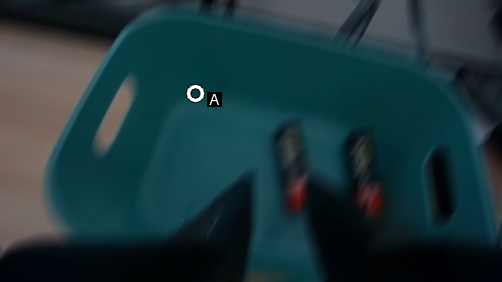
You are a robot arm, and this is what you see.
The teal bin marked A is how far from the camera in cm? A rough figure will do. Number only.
16
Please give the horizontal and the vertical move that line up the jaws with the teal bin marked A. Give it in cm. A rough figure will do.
left by 5 / up by 3
